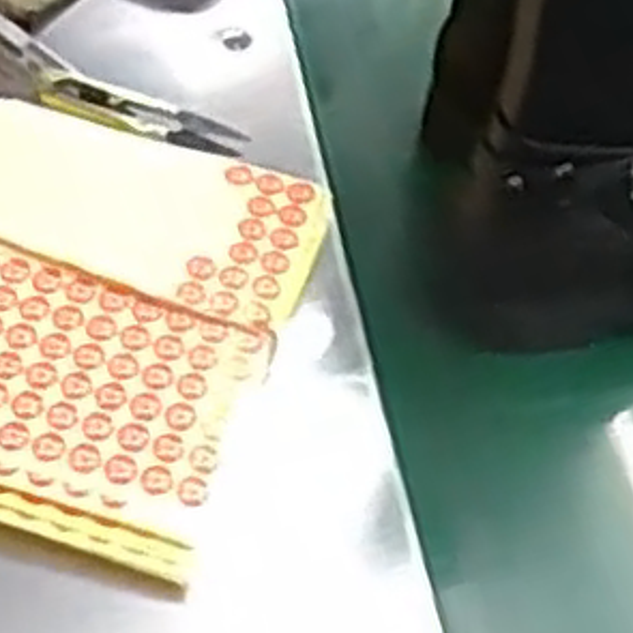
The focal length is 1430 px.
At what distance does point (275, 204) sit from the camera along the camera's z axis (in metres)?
0.61

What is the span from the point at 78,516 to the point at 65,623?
40 mm

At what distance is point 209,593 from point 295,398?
0.767 feet

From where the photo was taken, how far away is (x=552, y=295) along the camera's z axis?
632 millimetres

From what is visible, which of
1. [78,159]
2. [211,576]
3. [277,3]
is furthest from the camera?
[277,3]

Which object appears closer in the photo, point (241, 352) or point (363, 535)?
point (241, 352)

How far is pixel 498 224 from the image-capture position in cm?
59.1

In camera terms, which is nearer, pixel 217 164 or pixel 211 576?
pixel 211 576

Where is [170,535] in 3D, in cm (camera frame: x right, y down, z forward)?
(-5.3, 7.8, 52.6)

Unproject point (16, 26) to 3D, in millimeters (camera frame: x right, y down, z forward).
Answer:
(-146, -141, 683)

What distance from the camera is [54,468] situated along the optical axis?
530 mm

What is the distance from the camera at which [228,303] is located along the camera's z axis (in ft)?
1.91

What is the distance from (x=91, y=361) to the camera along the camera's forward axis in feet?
1.83

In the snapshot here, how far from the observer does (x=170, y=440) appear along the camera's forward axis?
541 millimetres

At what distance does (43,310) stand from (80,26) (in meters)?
0.29

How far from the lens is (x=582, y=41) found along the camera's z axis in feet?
1.77

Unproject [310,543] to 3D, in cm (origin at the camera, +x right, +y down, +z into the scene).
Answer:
(-0.4, 11.6, 75.4)

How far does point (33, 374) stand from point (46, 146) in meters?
0.12

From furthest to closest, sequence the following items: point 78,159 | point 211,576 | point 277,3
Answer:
point 277,3
point 78,159
point 211,576

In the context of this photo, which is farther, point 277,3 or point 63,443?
point 277,3

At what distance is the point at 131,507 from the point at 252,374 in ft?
0.24

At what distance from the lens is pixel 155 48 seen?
807mm

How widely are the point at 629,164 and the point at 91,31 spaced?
1.189 ft
